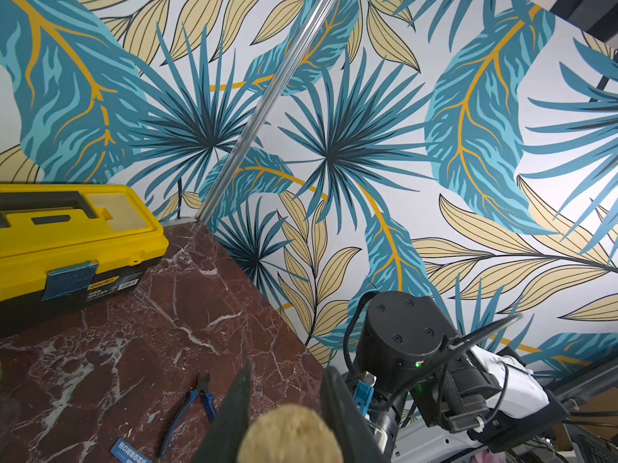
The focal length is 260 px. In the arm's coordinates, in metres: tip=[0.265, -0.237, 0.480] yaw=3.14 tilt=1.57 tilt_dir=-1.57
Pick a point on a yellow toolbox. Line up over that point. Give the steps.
Yellow toolbox: at (23, 251)
Spot straight below the gripper: below the picture
Error right in the picture ≈ -0.232 m
Error up in the picture ≈ 0.239 m
Picture right, in the arm's axes = (cos(yaw), sin(yaw)) = (cos(3.14), sin(3.14)) = (-1.000, 0.002)
Picture up, in the arm's axes = (-sin(yaw), cos(yaw)) = (-0.002, -1.000)
Move = error right * picture right + error up * picture up = -0.232 * (-1.000, 0.002) + 0.239 * (-0.002, -1.000) = (0.232, -0.239) m
New position = tip + move = (0.265, -0.237) + (0.232, -0.239) = (0.497, -0.476) m
Length of the move = sqrt(0.232^2 + (-0.239)^2) = 0.333 m
Lined up already (within 0.02 m)? 0.333 >= 0.02, so no
